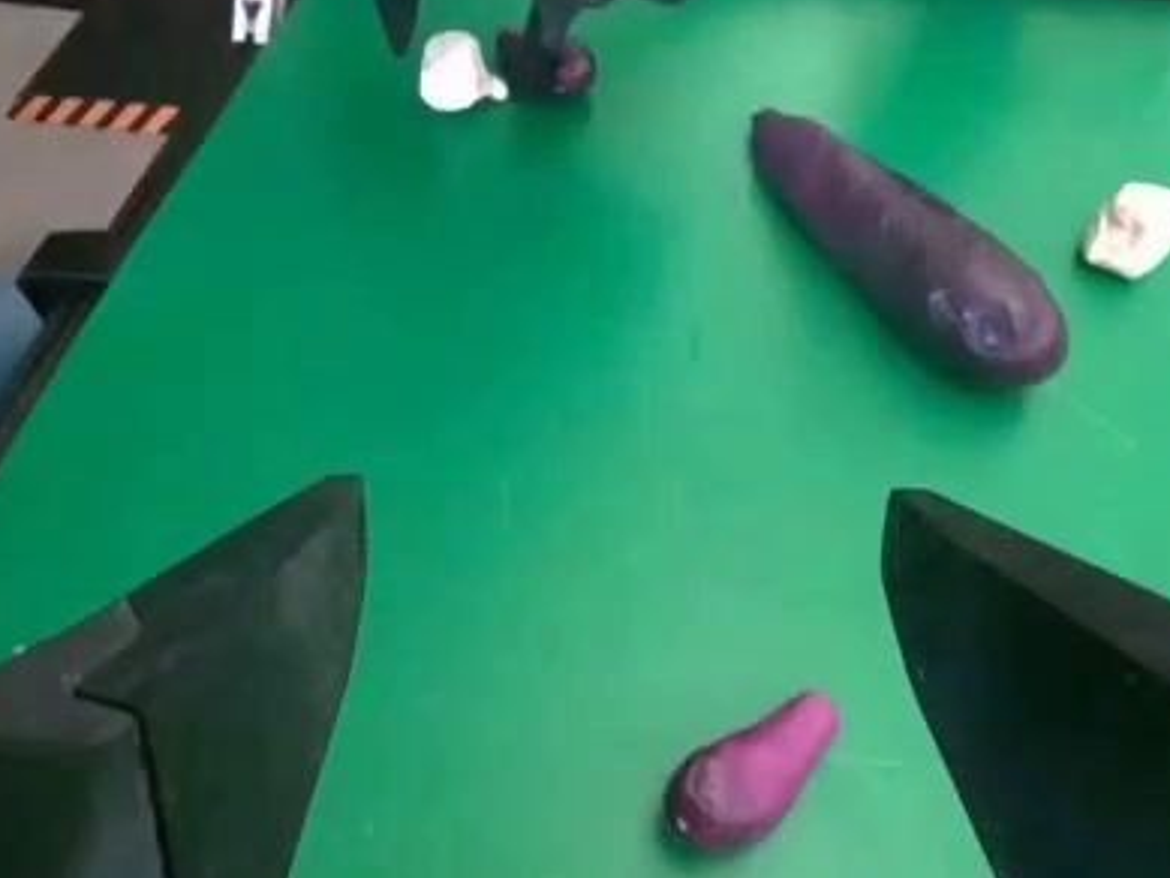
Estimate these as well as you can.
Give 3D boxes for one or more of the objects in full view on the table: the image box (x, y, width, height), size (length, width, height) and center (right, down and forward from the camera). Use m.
small purple eggplant: [668, 692, 171, 156]; [0.053, 0.022, 0.023]; [0.045, 0.087, 0.261] m
small purple eggplant: [752, 111, 316, 277]; [0.153, 0.035, 0.038]; [0.107, -0.074, 0.359] m

